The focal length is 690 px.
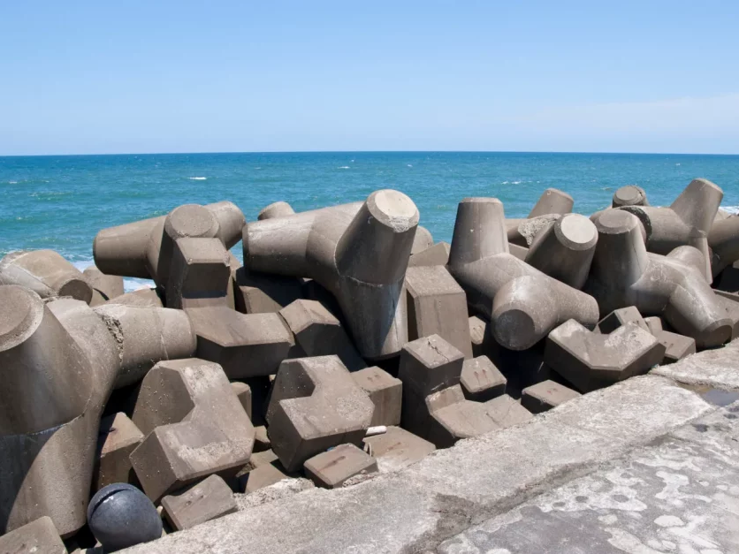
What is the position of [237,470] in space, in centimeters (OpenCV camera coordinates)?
(-52, 77, 273)

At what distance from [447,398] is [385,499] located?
118 cm

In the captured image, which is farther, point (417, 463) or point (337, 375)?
point (337, 375)

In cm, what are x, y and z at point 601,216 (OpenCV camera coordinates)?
(169, -44, 496)

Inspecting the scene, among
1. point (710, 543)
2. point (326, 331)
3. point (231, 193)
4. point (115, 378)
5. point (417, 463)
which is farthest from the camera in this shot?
point (231, 193)

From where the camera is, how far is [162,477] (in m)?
2.55

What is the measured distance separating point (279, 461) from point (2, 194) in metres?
32.2

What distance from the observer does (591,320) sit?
4.56m

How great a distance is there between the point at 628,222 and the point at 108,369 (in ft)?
11.5

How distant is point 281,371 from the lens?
10.7 ft

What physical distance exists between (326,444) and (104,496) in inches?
33.9

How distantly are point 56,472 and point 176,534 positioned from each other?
2.41 ft

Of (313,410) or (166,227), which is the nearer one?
(313,410)

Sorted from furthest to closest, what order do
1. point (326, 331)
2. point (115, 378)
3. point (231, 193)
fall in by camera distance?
point (231, 193) → point (326, 331) → point (115, 378)

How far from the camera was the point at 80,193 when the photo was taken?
98.6 ft

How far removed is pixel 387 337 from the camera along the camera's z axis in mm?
3903

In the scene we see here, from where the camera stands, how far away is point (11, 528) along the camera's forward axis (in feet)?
8.56

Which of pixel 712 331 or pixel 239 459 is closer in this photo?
pixel 239 459

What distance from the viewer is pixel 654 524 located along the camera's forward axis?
2219 mm

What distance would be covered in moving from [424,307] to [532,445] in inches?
54.7

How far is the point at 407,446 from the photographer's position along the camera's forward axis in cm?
327

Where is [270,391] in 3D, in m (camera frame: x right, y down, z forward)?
(-0.49, 0.58, 3.45)

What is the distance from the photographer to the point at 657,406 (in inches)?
127
